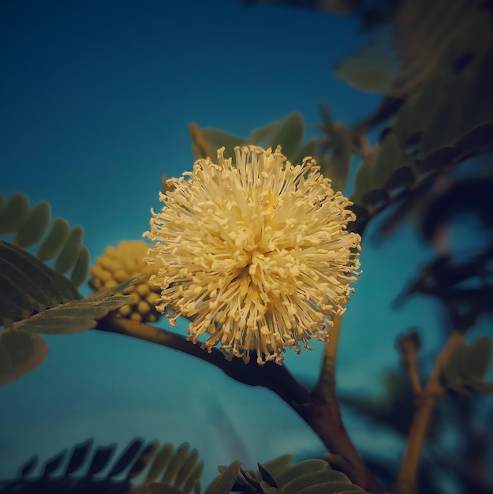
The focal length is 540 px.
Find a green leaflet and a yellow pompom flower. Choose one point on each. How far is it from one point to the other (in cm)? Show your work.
Green leaflet: pixel (78, 312), depth ≈ 4.6 cm
Yellow pompom flower: pixel (254, 253), depth ≈ 5.4 cm
Offset in the image plane ≈ 1.6 cm
Depth offset = 5.4 − 4.6 = 0.8 cm
Straight-line distance = √(offset in the image plane² + depth offset²) = √(1.6² + 0.8²) = 1.8 cm
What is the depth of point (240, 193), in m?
0.055
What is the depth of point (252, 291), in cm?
5.4
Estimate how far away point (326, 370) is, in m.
0.062
